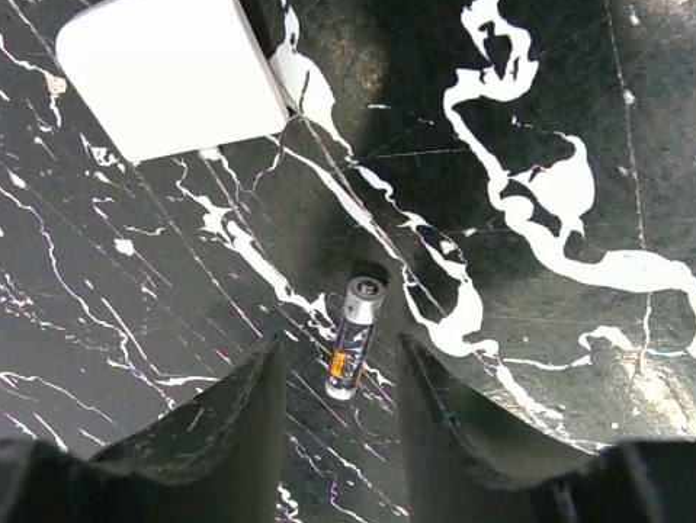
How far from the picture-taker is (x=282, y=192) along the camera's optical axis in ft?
0.474

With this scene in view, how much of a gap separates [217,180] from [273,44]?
0.132 ft

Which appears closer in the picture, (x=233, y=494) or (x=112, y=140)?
(x=233, y=494)

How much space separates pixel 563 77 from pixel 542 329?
0.213ft

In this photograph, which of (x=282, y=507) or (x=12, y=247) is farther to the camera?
(x=282, y=507)

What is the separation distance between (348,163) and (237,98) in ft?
0.094

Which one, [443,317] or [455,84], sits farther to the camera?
[443,317]

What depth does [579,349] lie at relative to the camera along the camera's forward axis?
0.147 meters

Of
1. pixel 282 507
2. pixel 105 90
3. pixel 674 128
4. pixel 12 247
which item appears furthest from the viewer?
pixel 282 507

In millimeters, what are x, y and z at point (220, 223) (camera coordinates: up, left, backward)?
(10, 35, -156)

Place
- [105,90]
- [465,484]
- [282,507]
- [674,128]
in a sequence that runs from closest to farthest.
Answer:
[465,484], [674,128], [105,90], [282,507]

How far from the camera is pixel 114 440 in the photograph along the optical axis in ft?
0.807

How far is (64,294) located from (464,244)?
0.453 feet

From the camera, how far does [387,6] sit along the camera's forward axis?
0.368 ft

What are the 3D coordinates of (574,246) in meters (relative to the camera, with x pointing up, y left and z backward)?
(0.003, -0.052, -0.131)

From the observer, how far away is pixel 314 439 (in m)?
0.203

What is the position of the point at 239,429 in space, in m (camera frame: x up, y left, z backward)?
(-0.025, 0.017, -0.085)

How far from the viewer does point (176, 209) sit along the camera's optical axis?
158 mm

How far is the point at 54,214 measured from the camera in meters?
0.173

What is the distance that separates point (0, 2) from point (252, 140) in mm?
67

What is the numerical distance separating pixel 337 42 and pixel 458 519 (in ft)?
0.307

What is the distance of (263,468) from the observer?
0.336ft

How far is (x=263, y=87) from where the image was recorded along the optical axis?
124mm
